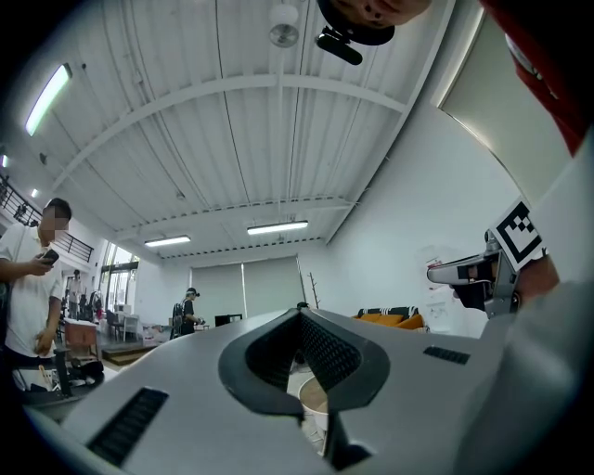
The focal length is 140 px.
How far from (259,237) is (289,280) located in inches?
61.21

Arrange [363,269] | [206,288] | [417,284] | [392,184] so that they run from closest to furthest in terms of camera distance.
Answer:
[417,284] → [392,184] → [363,269] → [206,288]

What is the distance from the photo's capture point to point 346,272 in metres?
3.512

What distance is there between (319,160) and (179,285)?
16.101 ft

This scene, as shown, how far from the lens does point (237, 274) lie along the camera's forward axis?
3.988 metres

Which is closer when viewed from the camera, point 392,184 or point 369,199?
point 392,184

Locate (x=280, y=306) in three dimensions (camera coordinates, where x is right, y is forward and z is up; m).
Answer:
(-0.475, 3.793, -1.990)

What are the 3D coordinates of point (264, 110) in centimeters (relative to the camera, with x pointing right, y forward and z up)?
(-35.3, 117.4, 135.0)

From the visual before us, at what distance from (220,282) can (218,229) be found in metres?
1.843

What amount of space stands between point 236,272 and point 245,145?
11.659ft

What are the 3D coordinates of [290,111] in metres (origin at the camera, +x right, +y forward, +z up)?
(-0.080, 1.241, 1.386)

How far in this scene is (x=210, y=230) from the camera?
2891 mm

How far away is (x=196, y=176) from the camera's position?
1.678 metres

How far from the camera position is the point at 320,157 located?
1.864m

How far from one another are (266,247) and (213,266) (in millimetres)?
1779

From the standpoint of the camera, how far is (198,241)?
3198 millimetres

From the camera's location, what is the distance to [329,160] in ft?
6.329

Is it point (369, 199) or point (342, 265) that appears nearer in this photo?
point (369, 199)

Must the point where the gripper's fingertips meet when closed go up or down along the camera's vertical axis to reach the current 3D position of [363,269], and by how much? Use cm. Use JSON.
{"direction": "down", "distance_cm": 62.8}

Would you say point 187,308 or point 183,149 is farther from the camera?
point 187,308

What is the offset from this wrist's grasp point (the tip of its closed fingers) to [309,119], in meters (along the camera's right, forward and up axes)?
(0.135, 1.245, 1.439)

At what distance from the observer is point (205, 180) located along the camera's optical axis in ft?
5.846

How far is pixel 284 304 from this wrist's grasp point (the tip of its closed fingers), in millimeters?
4188

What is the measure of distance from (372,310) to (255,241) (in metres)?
3.316

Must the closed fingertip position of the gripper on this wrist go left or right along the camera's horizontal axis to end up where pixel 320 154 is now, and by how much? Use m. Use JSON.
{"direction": "right", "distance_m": 0.325}

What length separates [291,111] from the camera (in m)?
1.244

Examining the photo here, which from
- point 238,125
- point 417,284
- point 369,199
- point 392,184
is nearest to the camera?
point 238,125
